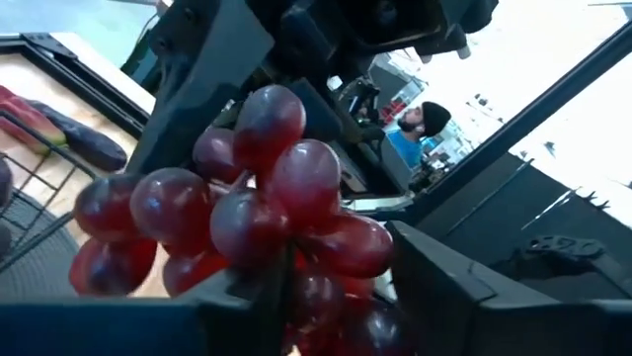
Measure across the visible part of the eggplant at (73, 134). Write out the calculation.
True size ≈ 3.6 cm
Opposite edges: (68, 145), (79, 123)
Size in the image = sqrt((79 - 68)^2 + (145 - 123)^2) = 25 px
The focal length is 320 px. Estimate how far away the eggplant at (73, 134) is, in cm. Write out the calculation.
Depth = focal length * true size / size in the image = 320 * 3.6 / 25 = 46.1 cm
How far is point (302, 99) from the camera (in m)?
0.129
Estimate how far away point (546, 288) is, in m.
0.647
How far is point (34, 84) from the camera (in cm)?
49.4
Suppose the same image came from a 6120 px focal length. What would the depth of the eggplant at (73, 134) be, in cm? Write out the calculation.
Depth = focal length * true size / size in the image = 6120 * 3.6 / 25 = 881.3 cm
